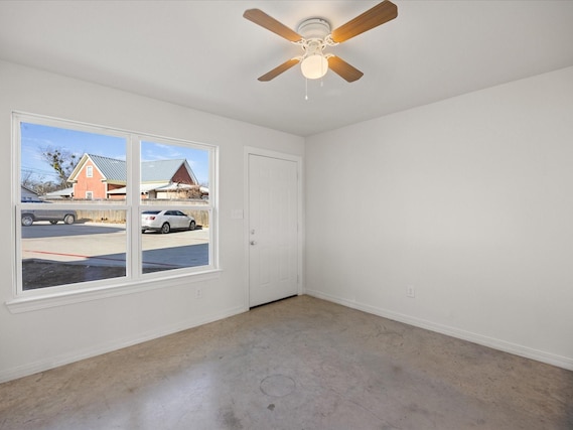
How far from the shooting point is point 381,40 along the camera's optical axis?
2.09 meters

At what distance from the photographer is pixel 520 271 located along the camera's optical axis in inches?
108

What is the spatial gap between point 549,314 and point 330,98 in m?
2.81

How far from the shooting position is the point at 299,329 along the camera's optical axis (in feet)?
10.9

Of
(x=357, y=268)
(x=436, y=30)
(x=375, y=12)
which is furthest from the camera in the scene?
(x=357, y=268)

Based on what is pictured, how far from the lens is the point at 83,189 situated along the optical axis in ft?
9.05

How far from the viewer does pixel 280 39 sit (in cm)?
206

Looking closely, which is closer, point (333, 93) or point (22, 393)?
point (22, 393)

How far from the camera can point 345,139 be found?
4116 millimetres

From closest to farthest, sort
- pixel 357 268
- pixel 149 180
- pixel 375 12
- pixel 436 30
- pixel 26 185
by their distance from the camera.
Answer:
pixel 375 12 < pixel 436 30 < pixel 26 185 < pixel 149 180 < pixel 357 268

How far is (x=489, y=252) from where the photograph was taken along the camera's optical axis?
290 cm

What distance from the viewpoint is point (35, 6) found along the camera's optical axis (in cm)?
173

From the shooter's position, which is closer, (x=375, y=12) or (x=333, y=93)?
(x=375, y=12)

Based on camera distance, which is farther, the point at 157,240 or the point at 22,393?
the point at 157,240

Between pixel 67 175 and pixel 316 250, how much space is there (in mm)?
3199

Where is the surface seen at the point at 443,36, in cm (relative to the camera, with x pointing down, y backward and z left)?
(-122, -204, -108)

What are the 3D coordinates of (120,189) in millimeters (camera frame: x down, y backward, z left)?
(-257, -2993, 1692)

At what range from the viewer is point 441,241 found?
324 centimetres

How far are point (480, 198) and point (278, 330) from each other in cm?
249

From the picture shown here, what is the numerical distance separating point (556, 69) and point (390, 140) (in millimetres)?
1536

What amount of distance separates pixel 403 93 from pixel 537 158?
131 cm

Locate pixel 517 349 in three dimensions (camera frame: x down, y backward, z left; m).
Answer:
(1.24, -2.74, -2.11)

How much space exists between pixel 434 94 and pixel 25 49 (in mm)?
3526
